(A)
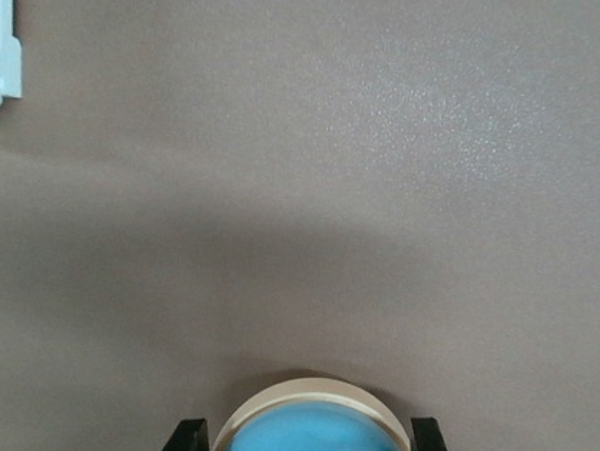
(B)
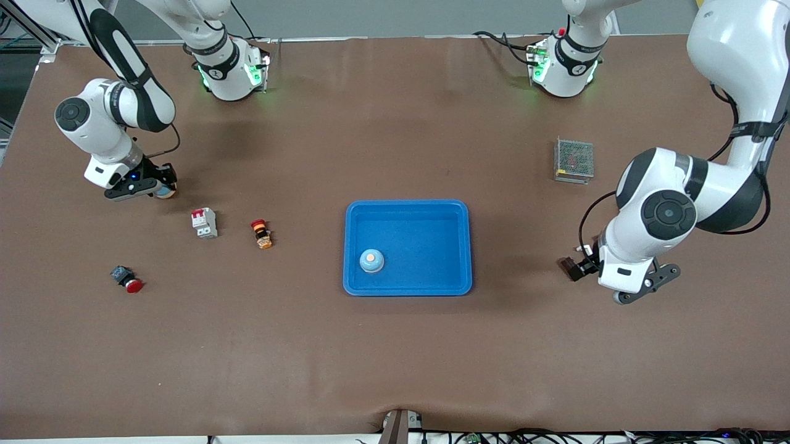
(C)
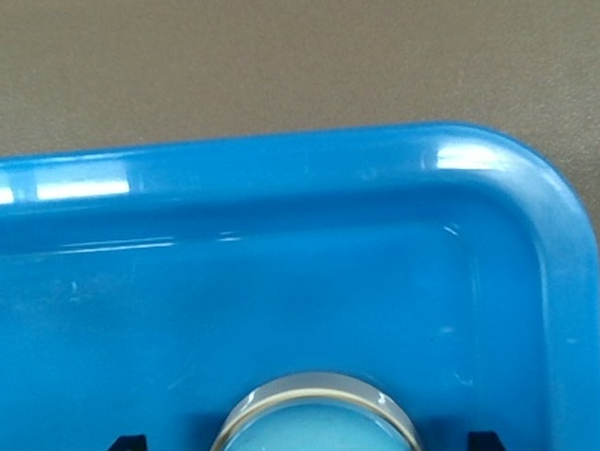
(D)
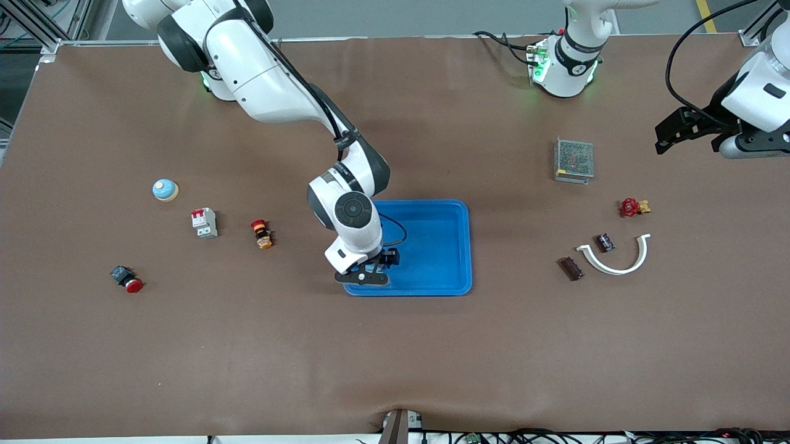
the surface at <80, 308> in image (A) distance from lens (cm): 17.6
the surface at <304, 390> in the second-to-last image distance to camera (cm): 14.6
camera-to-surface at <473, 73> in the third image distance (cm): 15.4
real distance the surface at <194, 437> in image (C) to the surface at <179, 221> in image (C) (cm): 6.6
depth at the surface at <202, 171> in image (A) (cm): 17.2
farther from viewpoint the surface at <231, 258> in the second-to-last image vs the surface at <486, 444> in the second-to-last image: surface at <231, 258> in the second-to-last image
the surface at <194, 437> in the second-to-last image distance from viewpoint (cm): 16.3
